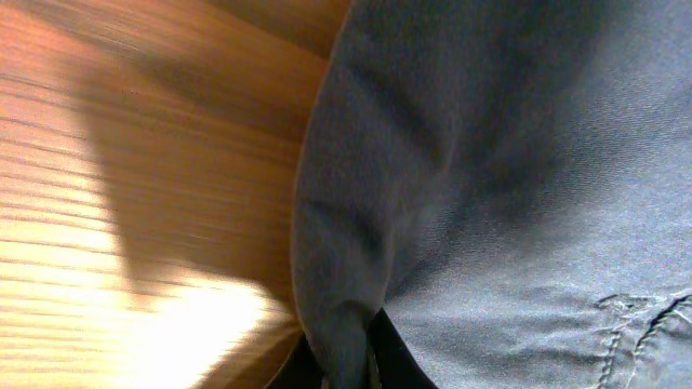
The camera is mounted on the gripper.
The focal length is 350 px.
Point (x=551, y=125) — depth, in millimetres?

About 97 millimetres from the camera.

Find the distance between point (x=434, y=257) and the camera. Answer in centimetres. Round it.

It's 10 centimetres away.

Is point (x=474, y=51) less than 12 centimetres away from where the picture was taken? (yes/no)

Yes

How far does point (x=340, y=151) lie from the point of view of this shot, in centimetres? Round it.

About 8 centimetres from the camera.

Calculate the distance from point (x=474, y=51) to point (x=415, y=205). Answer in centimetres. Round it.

Just about 4 centimetres.

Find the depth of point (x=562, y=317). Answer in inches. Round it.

The depth is 5 inches.

